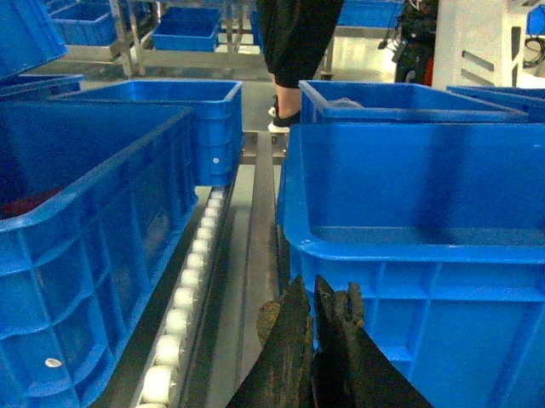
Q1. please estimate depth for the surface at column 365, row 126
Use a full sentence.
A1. From the lens, the surface at column 365, row 126 is about 462 millimetres away.

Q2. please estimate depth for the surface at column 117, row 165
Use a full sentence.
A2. From the lens, the surface at column 117, row 165 is about 287 millimetres away.

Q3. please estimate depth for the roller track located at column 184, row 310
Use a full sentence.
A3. From the lens, the roller track located at column 184, row 310 is about 367 millimetres away.

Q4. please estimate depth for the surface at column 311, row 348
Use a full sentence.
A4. From the lens, the surface at column 311, row 348 is about 75 millimetres away.

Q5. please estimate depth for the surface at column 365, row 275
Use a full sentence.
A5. From the lens, the surface at column 365, row 275 is about 188 millimetres away.

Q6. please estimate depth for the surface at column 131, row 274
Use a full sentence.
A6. From the lens, the surface at column 131, row 274 is about 337 millimetres away.

